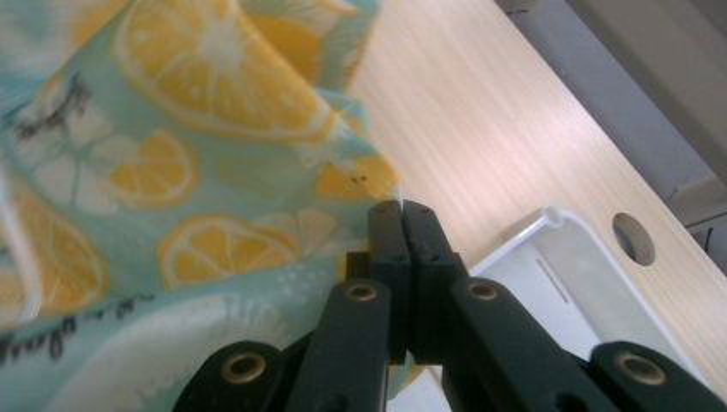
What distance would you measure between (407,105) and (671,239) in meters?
0.278

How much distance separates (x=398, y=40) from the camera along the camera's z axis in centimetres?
31.3

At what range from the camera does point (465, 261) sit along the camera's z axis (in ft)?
0.781

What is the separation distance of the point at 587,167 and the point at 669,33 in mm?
1451

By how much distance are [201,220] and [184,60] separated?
6.1cm

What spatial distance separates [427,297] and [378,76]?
23.5 cm

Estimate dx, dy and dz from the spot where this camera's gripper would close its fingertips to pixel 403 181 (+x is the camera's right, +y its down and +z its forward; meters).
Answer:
(0.018, -0.023, 0.136)

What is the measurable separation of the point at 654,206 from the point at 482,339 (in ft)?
1.284

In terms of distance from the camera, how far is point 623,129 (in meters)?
1.946

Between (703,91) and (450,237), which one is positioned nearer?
(450,237)

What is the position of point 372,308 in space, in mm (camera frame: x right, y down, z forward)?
(2, 18, 66)

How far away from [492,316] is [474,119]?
0.873 feet

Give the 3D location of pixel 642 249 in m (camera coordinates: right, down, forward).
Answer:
(0.239, 0.038, 0.317)

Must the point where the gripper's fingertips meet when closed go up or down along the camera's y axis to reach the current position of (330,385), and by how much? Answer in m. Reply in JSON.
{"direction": "down", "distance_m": 0.018}

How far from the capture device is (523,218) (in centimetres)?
26.5

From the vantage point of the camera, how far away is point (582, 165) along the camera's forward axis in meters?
0.335

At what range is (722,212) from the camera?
1.430 meters

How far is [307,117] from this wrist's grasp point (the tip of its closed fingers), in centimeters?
5.3

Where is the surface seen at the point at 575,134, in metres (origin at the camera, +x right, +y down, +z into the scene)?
(0.202, -0.067, 0.352)

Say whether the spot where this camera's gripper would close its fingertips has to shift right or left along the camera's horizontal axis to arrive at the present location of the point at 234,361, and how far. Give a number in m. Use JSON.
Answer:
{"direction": "left", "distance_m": 0.029}

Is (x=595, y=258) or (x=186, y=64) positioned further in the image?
(x=595, y=258)

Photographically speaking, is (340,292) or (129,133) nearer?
(340,292)

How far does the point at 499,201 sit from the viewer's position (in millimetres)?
274

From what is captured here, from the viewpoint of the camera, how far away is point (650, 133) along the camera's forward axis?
2.040 meters

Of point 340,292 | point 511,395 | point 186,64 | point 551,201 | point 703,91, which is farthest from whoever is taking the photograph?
point 703,91

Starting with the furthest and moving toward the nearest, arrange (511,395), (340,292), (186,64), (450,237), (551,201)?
(551,201), (450,237), (186,64), (340,292), (511,395)

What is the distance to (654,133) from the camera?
2056 mm
